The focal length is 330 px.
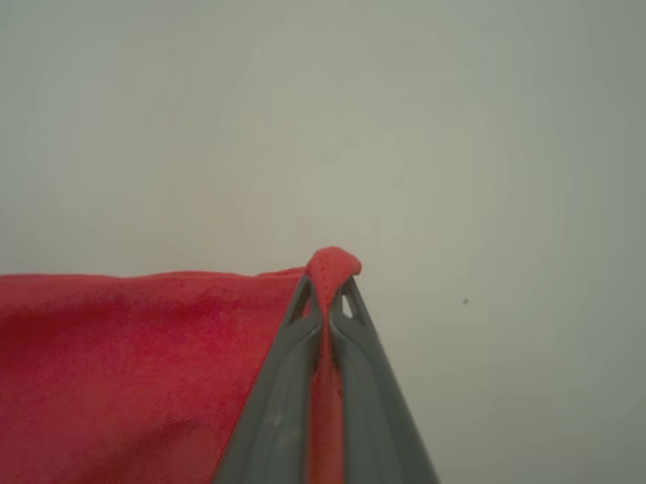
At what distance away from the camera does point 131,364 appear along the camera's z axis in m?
0.152

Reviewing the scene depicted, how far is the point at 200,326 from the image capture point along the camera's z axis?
6.10 inches

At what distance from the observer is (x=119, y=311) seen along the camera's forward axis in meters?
0.154

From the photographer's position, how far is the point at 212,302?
155 millimetres

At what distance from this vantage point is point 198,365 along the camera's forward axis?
15.0 cm

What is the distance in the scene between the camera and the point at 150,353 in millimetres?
154

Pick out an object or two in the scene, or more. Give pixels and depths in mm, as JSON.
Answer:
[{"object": "garment", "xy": [77, 364], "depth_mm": 151}]

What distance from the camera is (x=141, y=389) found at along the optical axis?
0.487 feet

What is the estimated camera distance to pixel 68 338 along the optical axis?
0.497 feet
